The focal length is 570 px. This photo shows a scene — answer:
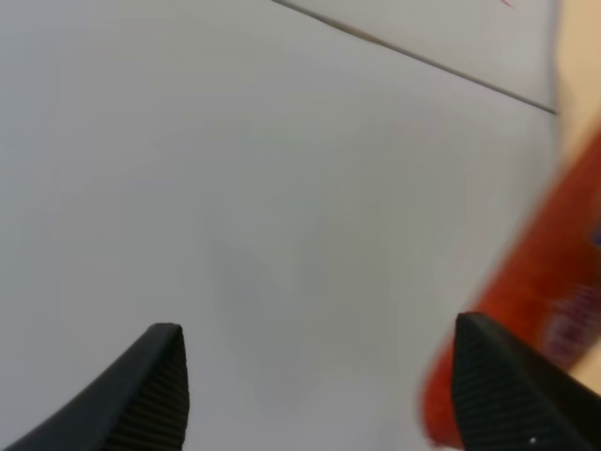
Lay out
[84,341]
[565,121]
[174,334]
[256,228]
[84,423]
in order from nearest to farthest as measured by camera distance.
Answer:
[84,423]
[174,334]
[84,341]
[256,228]
[565,121]

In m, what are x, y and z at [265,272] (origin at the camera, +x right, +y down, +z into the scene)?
(-0.023, 0.027, 0.337)

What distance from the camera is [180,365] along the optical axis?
11.3 cm

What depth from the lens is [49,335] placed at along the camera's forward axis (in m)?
0.282

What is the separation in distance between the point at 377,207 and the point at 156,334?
10.99 inches

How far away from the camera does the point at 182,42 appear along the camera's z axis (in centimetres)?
33.1

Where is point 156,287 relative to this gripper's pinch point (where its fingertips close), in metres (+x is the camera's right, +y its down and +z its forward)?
(-0.083, 0.004, 0.188)

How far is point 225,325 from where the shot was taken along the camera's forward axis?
0.322 meters

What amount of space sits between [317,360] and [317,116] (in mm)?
152

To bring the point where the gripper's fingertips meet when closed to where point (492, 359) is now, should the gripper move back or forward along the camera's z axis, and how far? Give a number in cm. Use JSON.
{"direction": "back", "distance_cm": 2.3}

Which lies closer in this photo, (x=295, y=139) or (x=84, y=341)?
(x=84, y=341)

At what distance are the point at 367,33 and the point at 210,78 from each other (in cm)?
11.9

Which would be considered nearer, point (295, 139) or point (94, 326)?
point (94, 326)

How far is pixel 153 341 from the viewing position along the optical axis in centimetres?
10.6

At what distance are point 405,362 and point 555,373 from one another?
0.949 feet

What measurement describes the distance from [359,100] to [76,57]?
0.174 metres

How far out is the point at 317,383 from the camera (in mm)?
343

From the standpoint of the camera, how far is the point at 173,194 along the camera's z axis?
0.318 meters

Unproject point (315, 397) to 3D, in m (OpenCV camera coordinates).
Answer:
(0.007, 0.102, 0.341)

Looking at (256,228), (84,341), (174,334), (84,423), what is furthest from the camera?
(256,228)

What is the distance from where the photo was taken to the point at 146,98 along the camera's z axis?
12.50 inches

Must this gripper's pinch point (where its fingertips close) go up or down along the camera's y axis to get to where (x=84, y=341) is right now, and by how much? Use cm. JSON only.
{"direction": "down", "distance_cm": 3.0}

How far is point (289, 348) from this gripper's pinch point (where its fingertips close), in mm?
223

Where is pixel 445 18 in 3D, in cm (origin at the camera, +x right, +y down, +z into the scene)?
(10.3, -15.1, 41.9)

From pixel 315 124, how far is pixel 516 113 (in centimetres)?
17.4

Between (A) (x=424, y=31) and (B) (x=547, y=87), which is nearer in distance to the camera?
(A) (x=424, y=31)

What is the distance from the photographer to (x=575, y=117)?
17.19 inches
